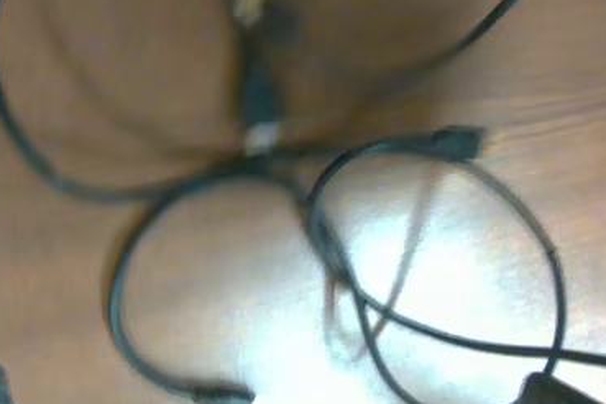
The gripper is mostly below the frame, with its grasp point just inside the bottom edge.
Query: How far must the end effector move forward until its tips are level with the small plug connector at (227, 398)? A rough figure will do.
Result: 7 inches
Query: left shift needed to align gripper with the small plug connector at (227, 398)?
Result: Yes
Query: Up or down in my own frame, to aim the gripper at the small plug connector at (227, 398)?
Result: Down
